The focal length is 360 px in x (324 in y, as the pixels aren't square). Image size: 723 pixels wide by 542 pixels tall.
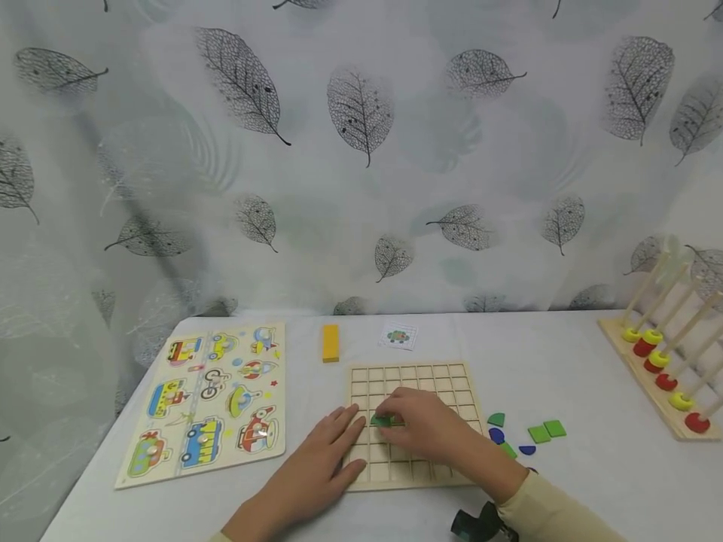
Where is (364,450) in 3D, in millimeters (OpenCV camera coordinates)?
(6, 294, 527)

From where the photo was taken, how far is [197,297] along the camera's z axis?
0.776m

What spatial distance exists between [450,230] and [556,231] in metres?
0.207

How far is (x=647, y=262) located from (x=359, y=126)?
0.641 metres

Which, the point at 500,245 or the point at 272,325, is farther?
the point at 272,325

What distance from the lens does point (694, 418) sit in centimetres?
50.2

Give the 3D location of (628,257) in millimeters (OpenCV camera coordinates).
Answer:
(545, -31, 681)

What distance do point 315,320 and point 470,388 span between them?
1.147ft

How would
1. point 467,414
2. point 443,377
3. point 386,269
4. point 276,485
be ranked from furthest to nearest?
point 386,269 → point 443,377 → point 467,414 → point 276,485

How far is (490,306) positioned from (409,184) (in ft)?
1.174

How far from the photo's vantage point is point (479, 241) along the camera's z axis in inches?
26.04

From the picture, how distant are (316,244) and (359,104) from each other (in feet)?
0.932

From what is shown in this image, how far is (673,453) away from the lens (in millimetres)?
489

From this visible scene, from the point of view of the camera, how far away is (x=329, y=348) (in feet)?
2.265

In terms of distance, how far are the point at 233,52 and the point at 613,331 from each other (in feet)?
2.771

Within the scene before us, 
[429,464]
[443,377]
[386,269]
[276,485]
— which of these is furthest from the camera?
[386,269]

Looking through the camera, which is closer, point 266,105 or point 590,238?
point 266,105

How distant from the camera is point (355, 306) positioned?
76.2 centimetres

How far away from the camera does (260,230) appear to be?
0.688 metres

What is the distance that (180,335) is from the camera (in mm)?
751

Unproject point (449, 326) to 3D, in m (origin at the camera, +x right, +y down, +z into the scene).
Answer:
(0.186, 0.130, 0.739)

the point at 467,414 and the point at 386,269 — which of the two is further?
the point at 386,269

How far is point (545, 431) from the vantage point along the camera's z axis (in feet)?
1.736
